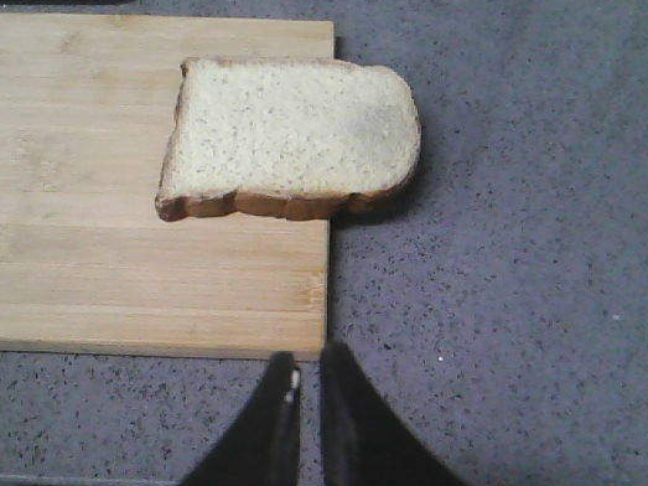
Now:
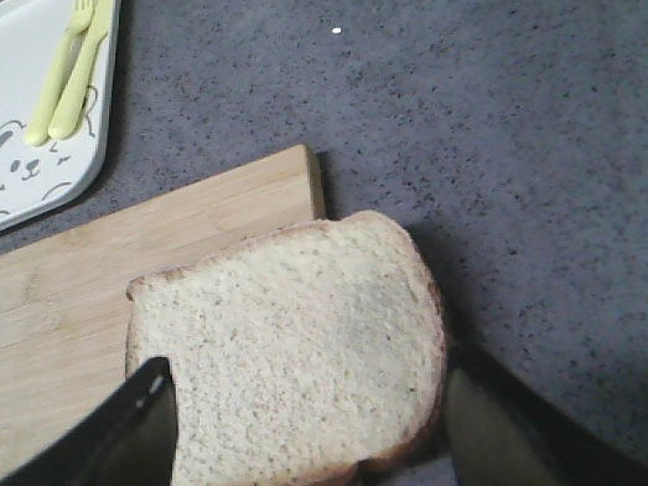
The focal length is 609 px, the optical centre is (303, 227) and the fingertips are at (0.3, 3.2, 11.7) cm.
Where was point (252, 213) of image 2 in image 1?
[283, 51]
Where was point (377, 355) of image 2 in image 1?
[374, 145]
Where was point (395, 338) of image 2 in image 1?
[388, 139]
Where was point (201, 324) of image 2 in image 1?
[245, 98]
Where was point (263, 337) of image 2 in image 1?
[294, 117]
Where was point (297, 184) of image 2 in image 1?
[323, 43]
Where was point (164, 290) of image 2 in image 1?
[214, 71]
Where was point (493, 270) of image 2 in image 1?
[442, 137]
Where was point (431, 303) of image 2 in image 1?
[416, 127]
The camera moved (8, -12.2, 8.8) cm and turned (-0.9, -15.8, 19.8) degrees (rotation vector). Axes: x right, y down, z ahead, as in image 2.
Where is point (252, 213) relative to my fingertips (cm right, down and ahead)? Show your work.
In image 1: (283, 51)
Lens distortion: small
Without the rotation = (283, 51) rotated by (0.9, 15.8, -19.8) degrees = (388, 26)
Disparity in y = 26 - 213 = -187 px
Pixels from centre = 26 - 227 = -201 px
Depth = (focal length · move down - pixels from centre · move ahead) / disparity = (609 · (-12.2) - (-201) · 8.8) / (-187) = (-7429.8 - (-1768.8)) / (-187) = -5661 / (-187) = 30.3 cm
Right of the camera = (x - centre x) · depth / focal length = (252 - 303) · 30.3 / 609 = -2.5 cm
Down from the camera = (y - centre y) · depth / focal length = (213 - 227) · 30.3 / 609 = -0.7 cm
Offset = (right, down, depth) - fingertips = (-2.5, -0.7, 30.3) - (0.3, 3.2, 11.7) = (-2.8, -3.9, 18.6) cm
Would the fingertips close on that exact spot? no
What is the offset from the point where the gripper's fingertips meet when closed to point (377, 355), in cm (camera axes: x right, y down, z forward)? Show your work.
In image 1: (374, 145)
Lens distortion: small
Without the rotation = (374, 145) rotated by (0.9, 15.8, -19.8) degrees = (514, 79)
Disparity in y = 79 - 355 = -276 px
Pixels from centre = 79 - 227 = -148 px
Depth = (focal length · move down - pixels from centre · move ahead) / disparity = (609 · (-12.2) - (-148) · 8.8) / (-276) = (-7429.8 - (-1302.4)) / (-276) = -6127.4 / (-276) = 22.2 cm
Right of the camera = (x - centre x) · depth / focal length = (377 - 303) · 22.2 / 609 = 2.7 cm
Down from the camera = (y - centre y) · depth / focal length = (355 - 227) · 22.2 / 609 = 4.7 cm
Offset = (right, down, depth) - fingertips = (2.7, 4.7, 22.2) - (0.3, 3.2, 11.7) = (2.4, 1.5, 10.5) cm
Would the fingertips close on that exact spot? no
